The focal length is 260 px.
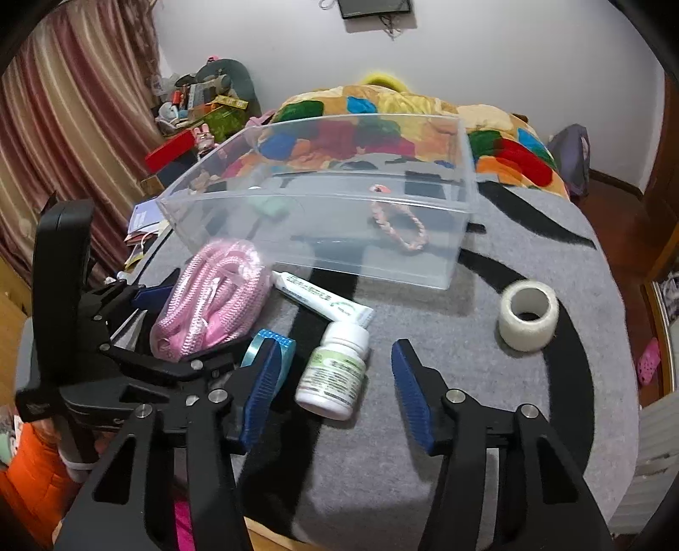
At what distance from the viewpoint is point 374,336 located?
0.517 ft

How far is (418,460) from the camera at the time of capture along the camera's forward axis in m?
0.105

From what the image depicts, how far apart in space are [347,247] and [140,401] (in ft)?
0.496

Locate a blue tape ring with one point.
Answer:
(286, 347)

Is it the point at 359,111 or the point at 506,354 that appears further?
the point at 359,111

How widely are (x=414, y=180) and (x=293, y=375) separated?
226 millimetres

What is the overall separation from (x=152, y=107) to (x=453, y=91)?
2.108m

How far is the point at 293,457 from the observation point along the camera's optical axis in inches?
4.63

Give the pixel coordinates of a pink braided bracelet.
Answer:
(403,229)

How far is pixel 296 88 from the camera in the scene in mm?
1408

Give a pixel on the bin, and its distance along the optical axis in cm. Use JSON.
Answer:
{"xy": [314, 199], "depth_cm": 14.4}

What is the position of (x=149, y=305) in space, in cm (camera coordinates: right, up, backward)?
(-15.5, -2.0, -18.1)

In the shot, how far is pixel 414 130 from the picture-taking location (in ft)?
0.718

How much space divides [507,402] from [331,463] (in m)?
0.102

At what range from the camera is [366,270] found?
0.593 ft

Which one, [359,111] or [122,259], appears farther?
[122,259]

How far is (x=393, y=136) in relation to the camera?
233 mm

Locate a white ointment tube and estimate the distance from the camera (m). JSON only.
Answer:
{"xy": [323, 296], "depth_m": 0.169}

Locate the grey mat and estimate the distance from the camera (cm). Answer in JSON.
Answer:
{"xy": [396, 452], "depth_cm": 11.1}

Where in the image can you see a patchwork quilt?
(382, 110)

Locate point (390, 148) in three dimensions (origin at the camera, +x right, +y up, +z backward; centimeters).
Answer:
(6.0, 14.0, -24.5)

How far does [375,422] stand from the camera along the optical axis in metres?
0.124

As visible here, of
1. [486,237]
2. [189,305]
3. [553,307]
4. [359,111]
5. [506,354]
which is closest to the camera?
[553,307]
